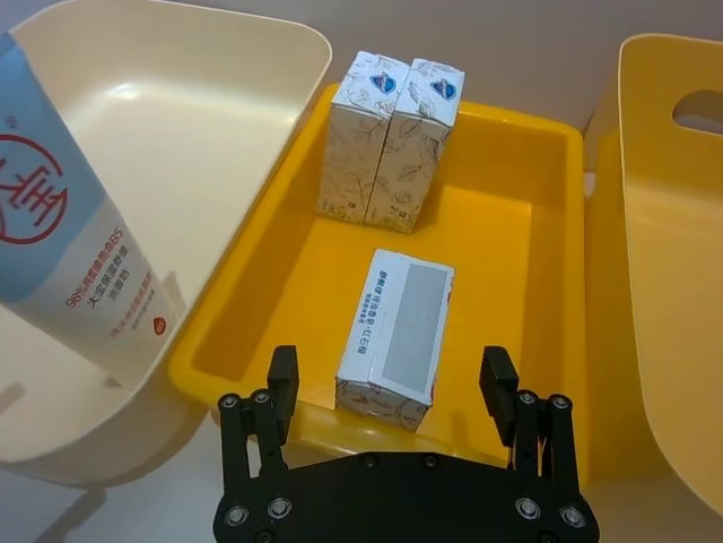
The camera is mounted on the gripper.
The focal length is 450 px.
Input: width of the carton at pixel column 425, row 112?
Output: 0.033m
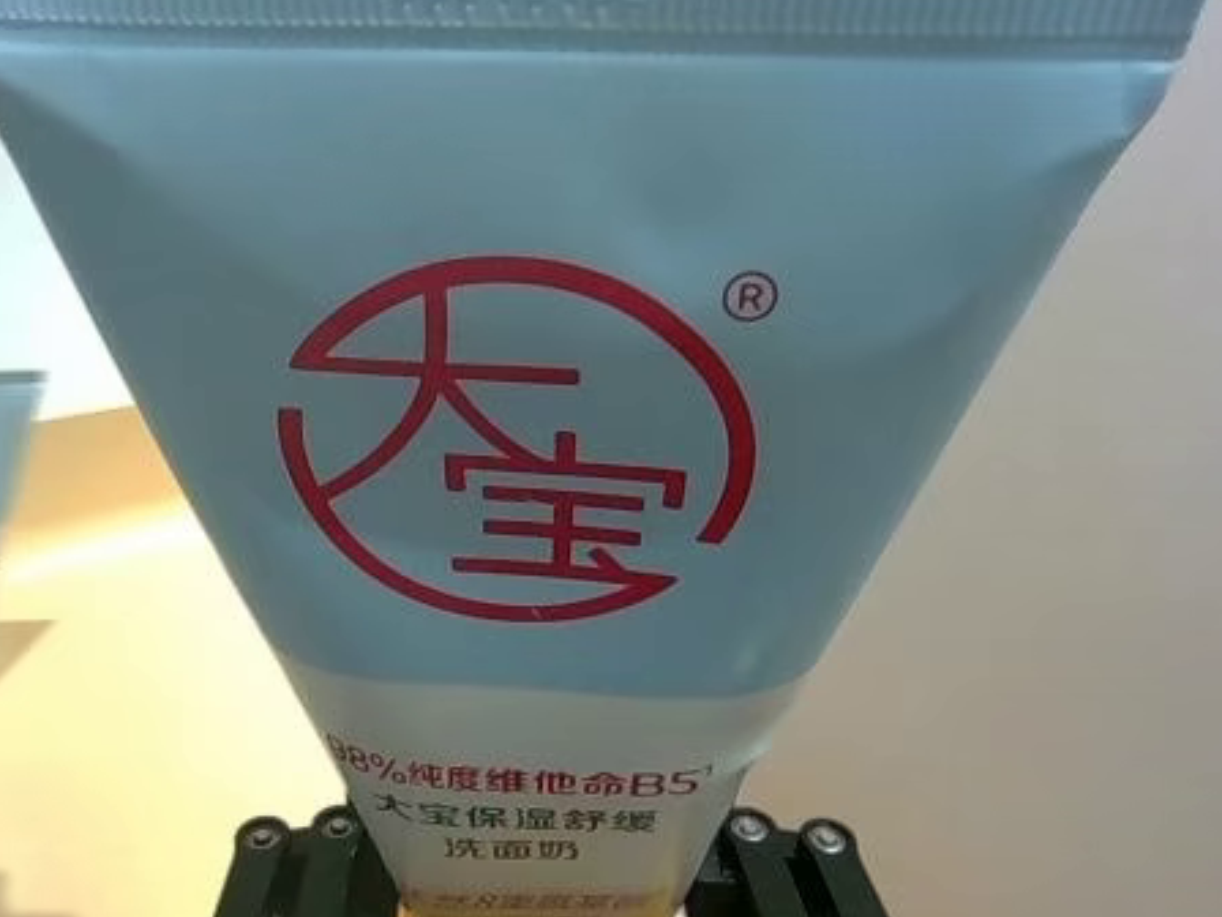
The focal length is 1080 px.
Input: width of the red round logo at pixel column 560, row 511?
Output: 0.037m
